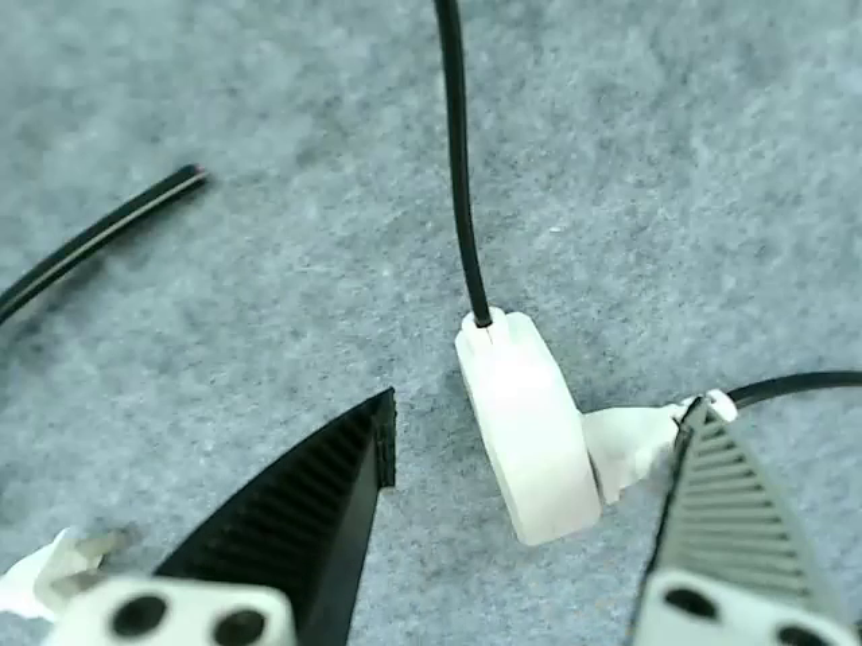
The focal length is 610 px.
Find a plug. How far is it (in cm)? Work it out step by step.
Location: (528, 416)
Edges: (494, 308), (565, 534)
Size in the image = sqrt((565 - 494)^2 + (534 - 308)^2) = 237 px
True size ≈ 5.6 cm
Distance = focal length * true size / size in the image = 610 * 5.6 / 237 = 14.4 cm
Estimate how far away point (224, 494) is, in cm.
17.1
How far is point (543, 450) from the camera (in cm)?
13.3
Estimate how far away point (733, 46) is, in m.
0.109
